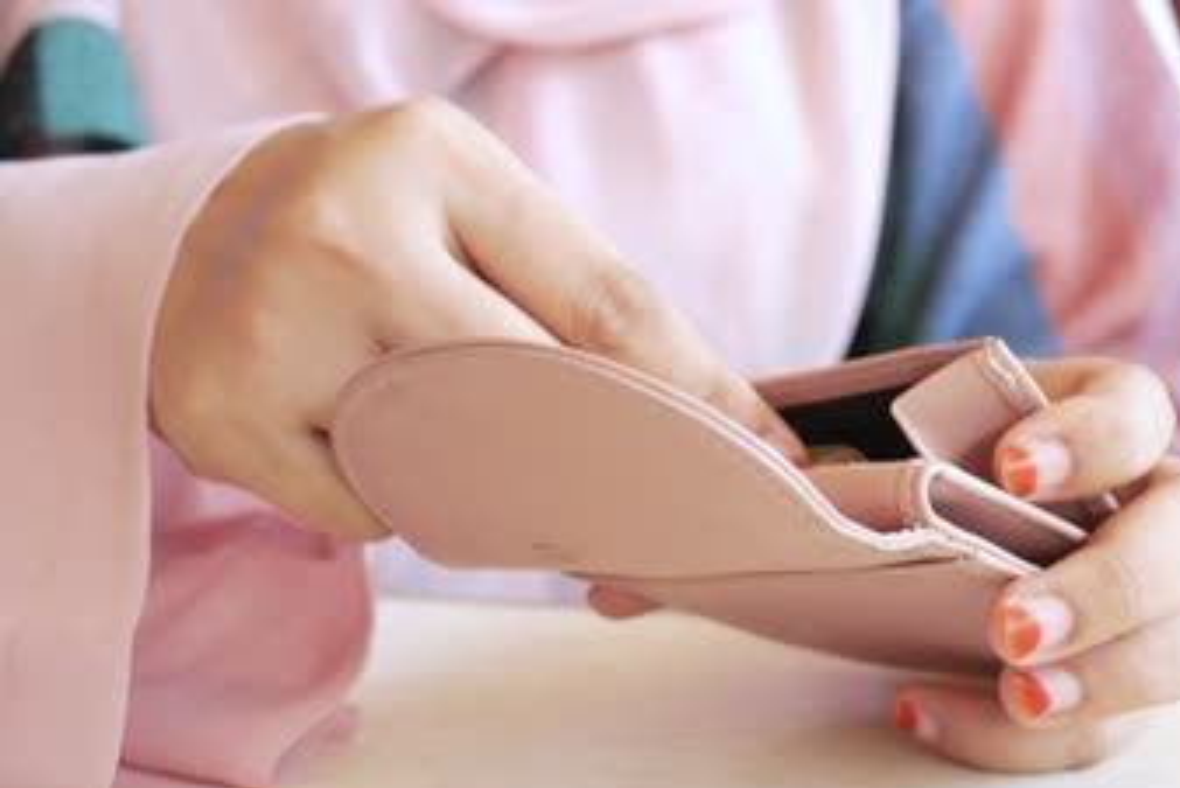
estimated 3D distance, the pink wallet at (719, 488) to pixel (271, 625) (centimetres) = 16
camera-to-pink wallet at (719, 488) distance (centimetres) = 46
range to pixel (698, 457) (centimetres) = 45
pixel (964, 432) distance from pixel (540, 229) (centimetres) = 9
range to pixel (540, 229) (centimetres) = 53
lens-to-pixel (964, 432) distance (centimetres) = 51
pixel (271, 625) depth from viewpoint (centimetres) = 58
